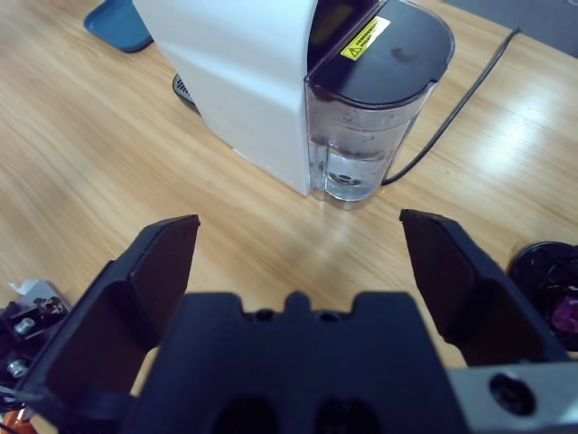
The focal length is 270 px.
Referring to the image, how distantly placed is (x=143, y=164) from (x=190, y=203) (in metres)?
0.098

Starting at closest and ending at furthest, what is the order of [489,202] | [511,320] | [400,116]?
[511,320]
[400,116]
[489,202]

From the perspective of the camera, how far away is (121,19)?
0.484 m

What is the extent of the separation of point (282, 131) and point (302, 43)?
82 millimetres

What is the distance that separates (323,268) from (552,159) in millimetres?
317

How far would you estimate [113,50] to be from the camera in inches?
17.99

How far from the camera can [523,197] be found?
312mm

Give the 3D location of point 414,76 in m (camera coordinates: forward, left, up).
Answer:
(0.170, -0.075, 0.097)

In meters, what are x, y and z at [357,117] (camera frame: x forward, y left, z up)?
(0.179, -0.040, 0.075)

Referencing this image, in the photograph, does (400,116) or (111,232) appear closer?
(400,116)

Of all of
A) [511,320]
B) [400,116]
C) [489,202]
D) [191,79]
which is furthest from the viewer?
[489,202]

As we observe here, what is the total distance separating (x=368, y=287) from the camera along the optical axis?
0.292 m

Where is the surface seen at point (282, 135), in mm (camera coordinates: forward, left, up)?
(241, 13, 85)

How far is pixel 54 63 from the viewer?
45.9 cm

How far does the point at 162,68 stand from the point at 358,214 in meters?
0.395

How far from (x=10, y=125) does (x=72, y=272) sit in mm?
311

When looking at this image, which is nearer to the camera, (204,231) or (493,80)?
(204,231)

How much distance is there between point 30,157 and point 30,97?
136 mm

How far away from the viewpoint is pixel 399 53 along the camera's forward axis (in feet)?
0.580

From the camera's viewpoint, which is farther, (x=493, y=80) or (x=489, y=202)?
(x=493, y=80)

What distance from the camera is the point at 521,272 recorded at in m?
0.275

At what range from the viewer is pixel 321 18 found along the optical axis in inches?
7.29

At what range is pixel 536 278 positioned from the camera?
269mm
